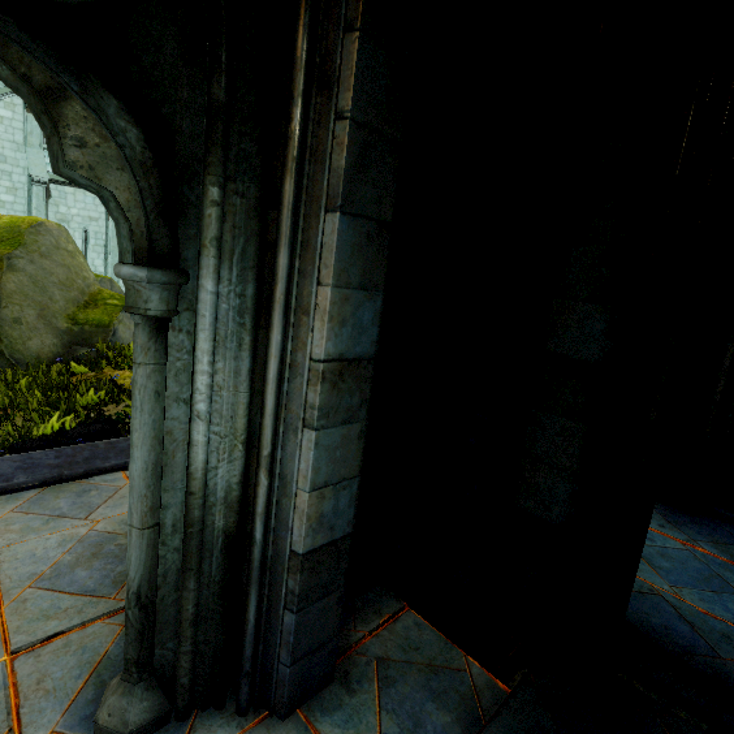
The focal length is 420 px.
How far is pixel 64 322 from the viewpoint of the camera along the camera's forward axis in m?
9.48

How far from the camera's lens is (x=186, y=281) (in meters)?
1.68

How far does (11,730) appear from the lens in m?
1.96

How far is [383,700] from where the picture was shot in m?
2.40

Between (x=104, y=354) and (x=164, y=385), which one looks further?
(x=104, y=354)

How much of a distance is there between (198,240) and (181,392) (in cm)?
68

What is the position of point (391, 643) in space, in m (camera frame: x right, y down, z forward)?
(0.14, 1.78, 2.77)

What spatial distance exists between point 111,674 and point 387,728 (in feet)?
5.00

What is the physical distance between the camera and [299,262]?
1760 millimetres

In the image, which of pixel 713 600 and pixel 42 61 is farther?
pixel 713 600

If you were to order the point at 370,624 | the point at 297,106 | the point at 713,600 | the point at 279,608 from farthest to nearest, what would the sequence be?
the point at 713,600 > the point at 370,624 > the point at 279,608 > the point at 297,106

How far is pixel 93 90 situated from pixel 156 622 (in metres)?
2.30

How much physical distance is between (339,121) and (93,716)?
120 inches

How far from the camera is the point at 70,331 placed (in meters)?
9.45

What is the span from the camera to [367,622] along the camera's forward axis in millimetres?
2883

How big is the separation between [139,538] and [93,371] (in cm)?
714

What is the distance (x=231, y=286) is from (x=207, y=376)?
400mm

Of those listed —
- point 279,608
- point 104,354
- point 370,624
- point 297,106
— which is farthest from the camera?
point 104,354

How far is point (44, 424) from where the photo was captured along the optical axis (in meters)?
5.06

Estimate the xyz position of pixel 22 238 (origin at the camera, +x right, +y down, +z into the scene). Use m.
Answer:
(-8.29, -3.09, 9.48)

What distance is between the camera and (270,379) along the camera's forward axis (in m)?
1.83

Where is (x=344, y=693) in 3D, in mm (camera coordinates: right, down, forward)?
(-138, 1822, 2401)

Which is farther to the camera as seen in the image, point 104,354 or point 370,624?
point 104,354
